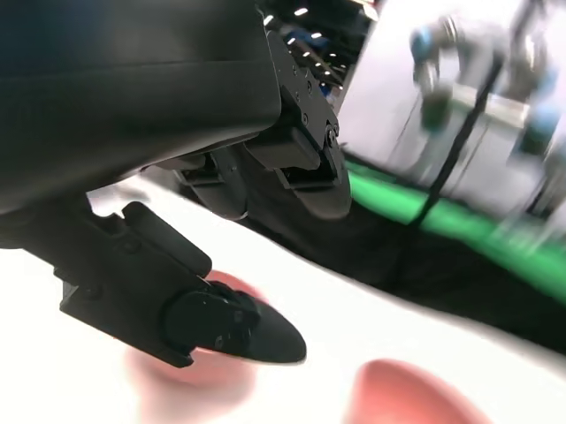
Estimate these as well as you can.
Say the depth of the spot at pixel (404,71). (Unit: feet) Reply in plain English.
5.9 feet.
Out of the spot at pixel (233,265) and the spot at pixel (431,96), which one is the farther away? Reply in plain English.
The spot at pixel (431,96), it's more distant.
How far back is the spot at pixel (388,47) relative to the spot at pixel (279,251), as seen by the camera? (Unit: feet) Reply in plain English.
Looks like 4.2 feet.
Tell me whether the spot at pixel (246,261) is closer to the camera than the spot at pixel (407,140). (Y/N)
Y
